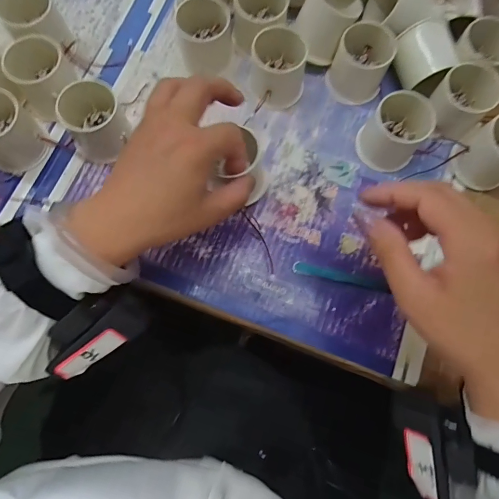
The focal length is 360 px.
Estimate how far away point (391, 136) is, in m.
0.31
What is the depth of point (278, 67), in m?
0.33
